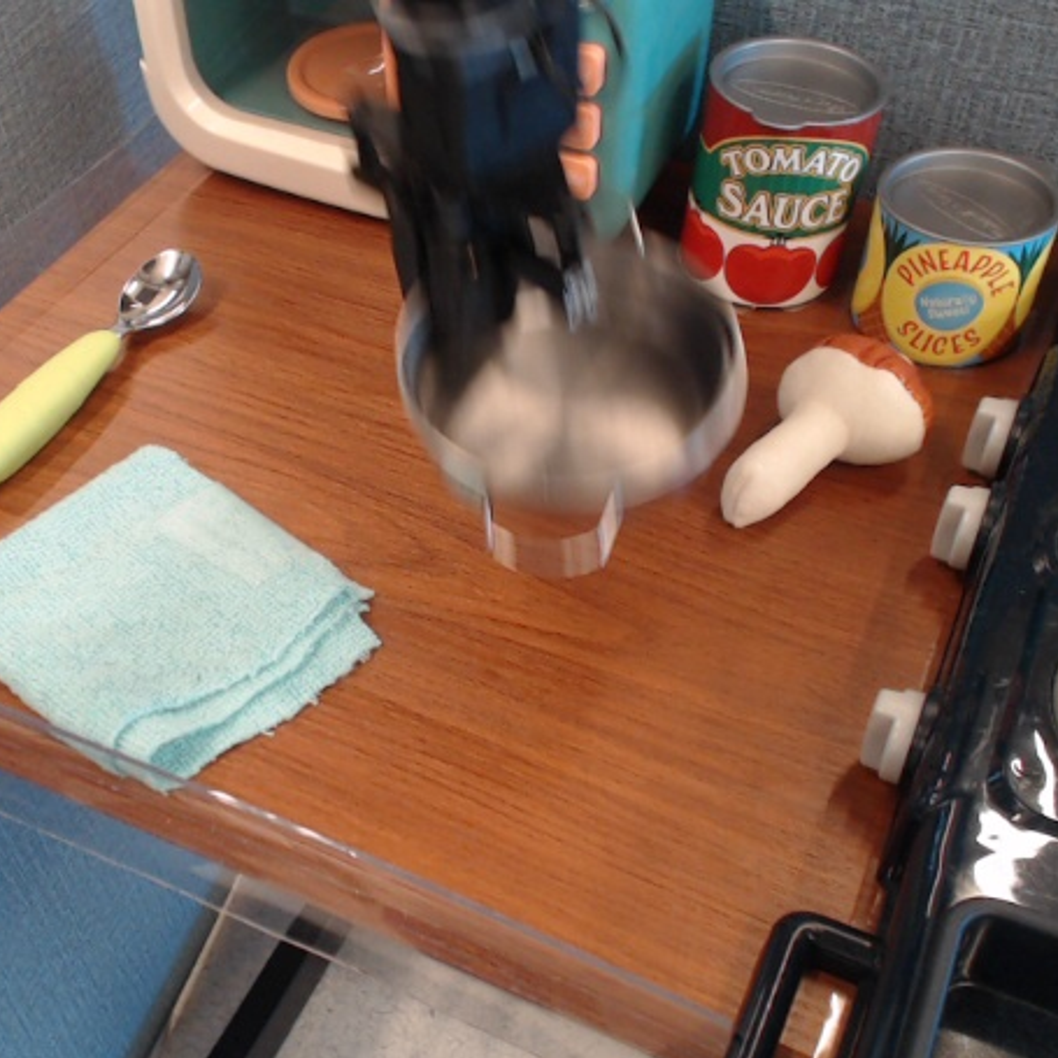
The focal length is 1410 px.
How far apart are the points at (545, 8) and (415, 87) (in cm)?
4.0
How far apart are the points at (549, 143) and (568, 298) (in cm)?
4.9
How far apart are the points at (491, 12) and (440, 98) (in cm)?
2.6
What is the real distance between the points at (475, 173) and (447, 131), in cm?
1.5
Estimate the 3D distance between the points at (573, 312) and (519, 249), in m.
0.028
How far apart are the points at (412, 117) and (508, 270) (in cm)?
4.9
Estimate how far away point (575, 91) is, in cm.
39.6
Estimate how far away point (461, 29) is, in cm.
36.1
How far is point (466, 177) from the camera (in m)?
0.387
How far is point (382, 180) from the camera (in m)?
0.434
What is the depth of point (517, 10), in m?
0.368
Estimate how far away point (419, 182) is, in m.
0.396
